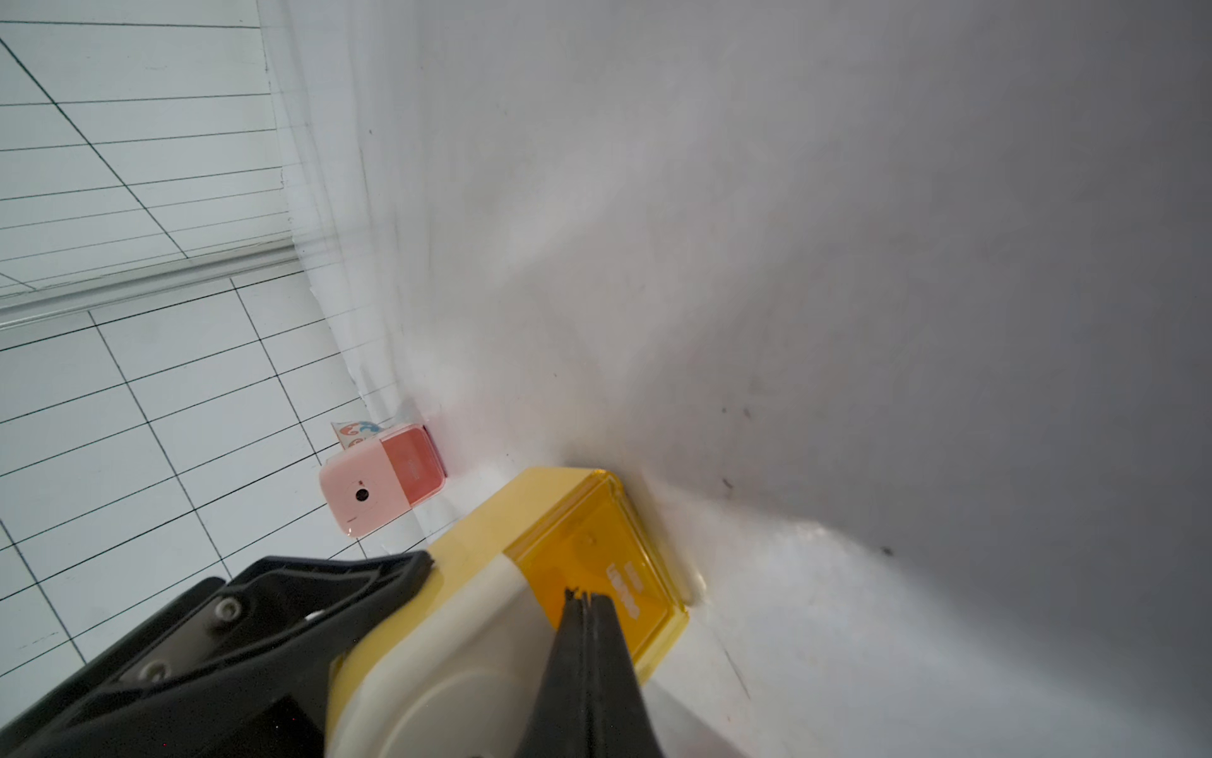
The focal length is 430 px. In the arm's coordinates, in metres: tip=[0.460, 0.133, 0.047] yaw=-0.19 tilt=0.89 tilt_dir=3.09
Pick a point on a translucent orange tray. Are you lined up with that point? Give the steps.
Translucent orange tray: at (604, 558)
Going straight down, the gripper lands at: (683, 545)
Offset right in the image ≈ -0.012 m
Offset up in the image ≈ -0.002 m
Image right, in the arm's axes = (cos(yaw), sin(yaw)) = (cos(-0.19), sin(-0.19)) = (0.982, -0.189)
Image up, in the arm's axes = (-sin(yaw), cos(yaw)) = (0.189, 0.982)
Move = offset right * image right + offset up * image up = -0.012 * (0.982, -0.189) + (-0.002) * (0.189, 0.982) = (-0.012, 0.000) m
Goal = tip + move = (0.460, 0.133) + (-0.012, 0.000) = (0.448, 0.133) m
Distance to move = sqrt((-0.012)^2 + 0.000^2) = 0.012 m
Lined up (within 0.02 m)? 0.012 < 0.02, so yes
